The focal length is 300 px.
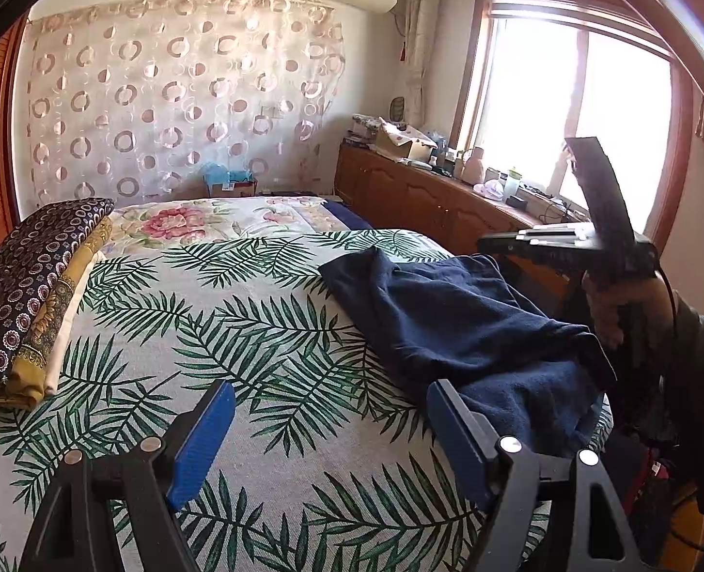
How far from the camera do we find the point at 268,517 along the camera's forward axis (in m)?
0.12

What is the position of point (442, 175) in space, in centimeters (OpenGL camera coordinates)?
(52.6, 64.3, -160.5)

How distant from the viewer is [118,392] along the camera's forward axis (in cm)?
15.9

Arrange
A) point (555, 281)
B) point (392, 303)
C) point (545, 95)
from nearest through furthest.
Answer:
point (392, 303)
point (555, 281)
point (545, 95)

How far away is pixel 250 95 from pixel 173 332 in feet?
6.29

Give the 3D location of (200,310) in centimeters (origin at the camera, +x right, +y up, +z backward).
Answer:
(-14.1, -2.1, -25.4)

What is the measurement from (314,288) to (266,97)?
1875mm

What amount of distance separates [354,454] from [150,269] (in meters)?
0.30

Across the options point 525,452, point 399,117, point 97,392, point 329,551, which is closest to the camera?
point 525,452

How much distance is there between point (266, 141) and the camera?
1.80 m

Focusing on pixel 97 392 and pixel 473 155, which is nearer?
pixel 97 392

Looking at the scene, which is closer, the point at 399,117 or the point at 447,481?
the point at 447,481

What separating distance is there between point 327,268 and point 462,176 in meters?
1.54

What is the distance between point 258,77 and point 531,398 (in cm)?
208.4

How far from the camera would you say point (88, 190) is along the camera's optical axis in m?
1.27

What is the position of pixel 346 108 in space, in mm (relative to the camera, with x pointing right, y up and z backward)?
(-21, 1321, -1945)

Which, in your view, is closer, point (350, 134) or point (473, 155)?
point (473, 155)

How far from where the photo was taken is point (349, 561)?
0.354 feet

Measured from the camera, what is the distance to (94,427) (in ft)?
0.42

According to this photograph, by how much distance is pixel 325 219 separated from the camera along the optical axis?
4.123 feet

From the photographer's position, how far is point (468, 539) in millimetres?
123

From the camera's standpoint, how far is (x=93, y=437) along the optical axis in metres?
0.12

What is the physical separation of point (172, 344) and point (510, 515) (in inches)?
9.77
